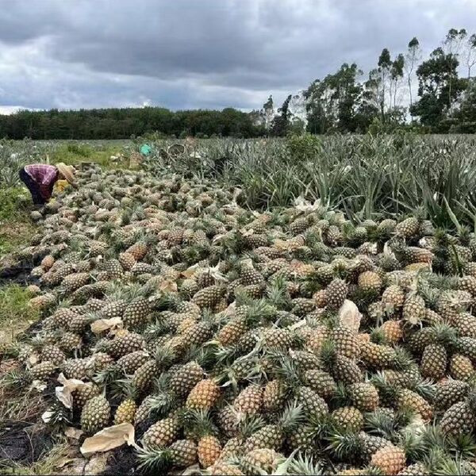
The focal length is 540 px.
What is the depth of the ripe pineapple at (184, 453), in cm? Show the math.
Edge pixels: (183, 439), (182, 467)
Real size ≈ 10.5 cm
Size in the image = √((183 - 182)² + (467 - 439)²) = 28 px
Distance = focal length × real size / size in the image = 540 × 10.5 / 28 = 202.5 cm
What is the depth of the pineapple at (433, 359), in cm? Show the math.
Edge pixels: (433, 343), (433, 380)
Real size ≈ 15.9 cm
Size in the image = 380 - 343 = 37 px
Distance = focal length × real size / size in the image = 540 × 15.9 / 37 = 232.1 cm
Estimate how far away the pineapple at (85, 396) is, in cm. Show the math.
Edge pixels: (73, 407), (98, 386)
Real size ≈ 14.7 cm
Size in the image = √((98 - 73)² + (407 - 386)²) = 33 px
Distance = focal length × real size / size in the image = 540 × 14.7 / 33 = 240.5 cm
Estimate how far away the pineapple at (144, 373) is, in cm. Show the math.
Edge pixels: (155, 359), (135, 388)
Real size ≈ 15.3 cm
Size in the image = √((155 - 135)² + (388 - 359)²) = 35 px
Distance = focal length × real size / size in the image = 540 × 15.3 / 35 = 236.1 cm
